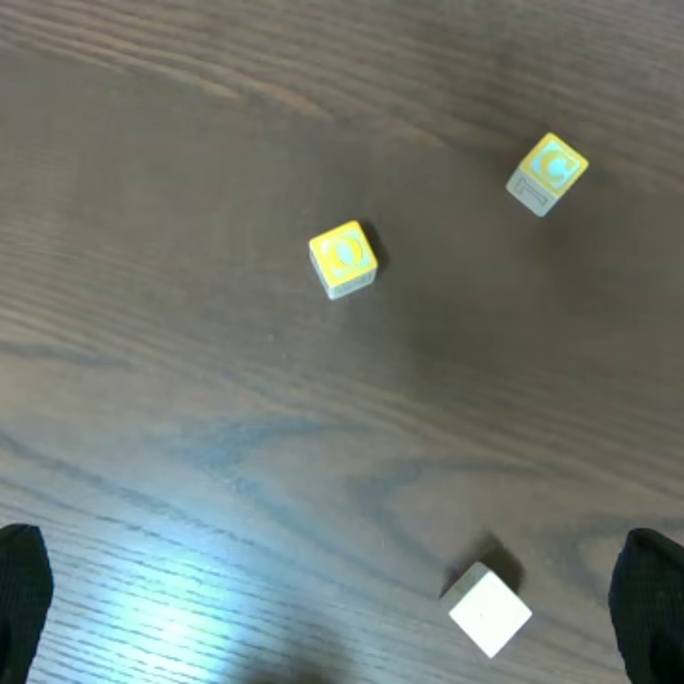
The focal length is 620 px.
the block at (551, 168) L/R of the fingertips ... right
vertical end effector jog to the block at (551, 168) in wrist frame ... up 7 mm
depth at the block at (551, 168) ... 349 mm
